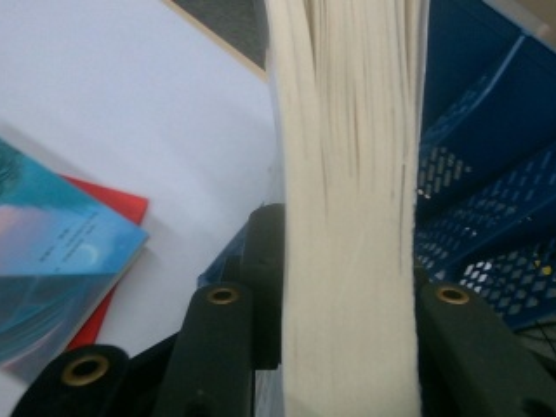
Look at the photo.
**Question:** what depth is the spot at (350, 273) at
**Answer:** 0.070 m.

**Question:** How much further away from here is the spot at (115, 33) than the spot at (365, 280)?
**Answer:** 0.443 m.

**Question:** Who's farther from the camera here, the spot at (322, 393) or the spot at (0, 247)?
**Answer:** The spot at (0, 247).

